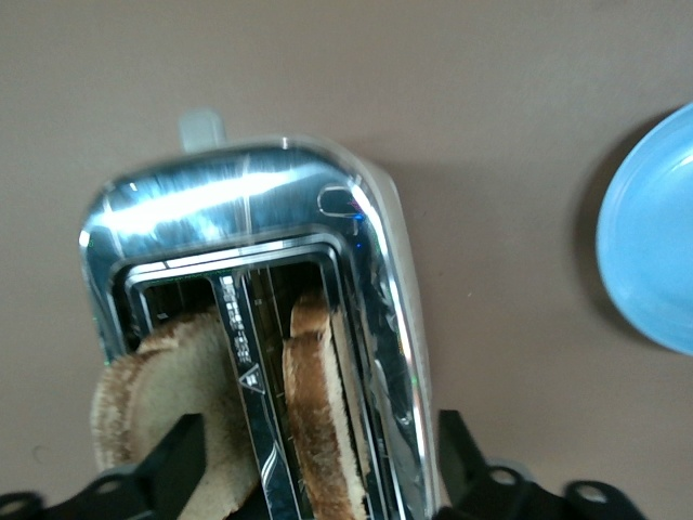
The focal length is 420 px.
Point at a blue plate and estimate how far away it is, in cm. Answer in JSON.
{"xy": [645, 216], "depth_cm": 31.6}
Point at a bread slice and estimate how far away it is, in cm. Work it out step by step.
Location: (318, 423)
Opposite edges: (288, 416), (343, 405)
Apparent span = √((343 − 288)² + (416 − 405)²) = 56 px
Physical span ≈ 2.3 cm
Depth = focal length × physical span ÷ apparent span = 420 × 2.3 ÷ 56 = 17.2 cm
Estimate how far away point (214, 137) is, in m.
0.361
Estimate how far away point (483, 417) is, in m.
0.377
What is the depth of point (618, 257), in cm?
32.1
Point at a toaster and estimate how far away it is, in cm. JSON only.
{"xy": [227, 230], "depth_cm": 18.3}
